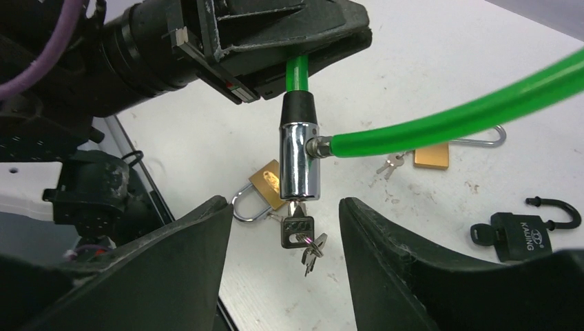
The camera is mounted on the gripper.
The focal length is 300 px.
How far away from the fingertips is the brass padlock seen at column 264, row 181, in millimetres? Around 289 millimetres, I'd say.
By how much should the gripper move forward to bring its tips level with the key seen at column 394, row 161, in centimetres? 20.1 centimetres along the approach axis.
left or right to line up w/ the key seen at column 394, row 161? Right, as far as I can tell.
